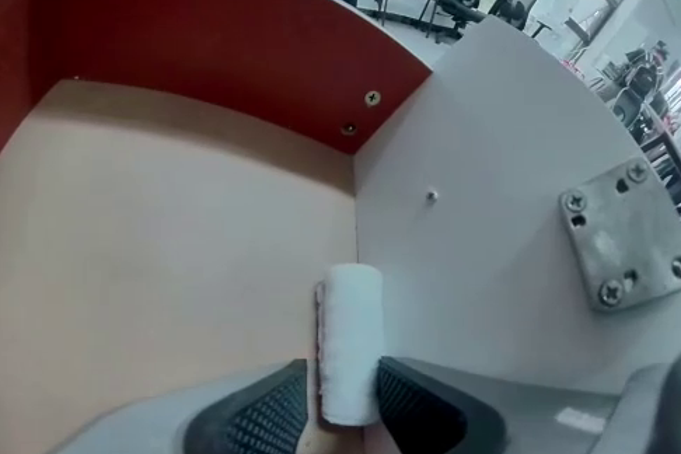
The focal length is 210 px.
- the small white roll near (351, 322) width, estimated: 3.5 cm
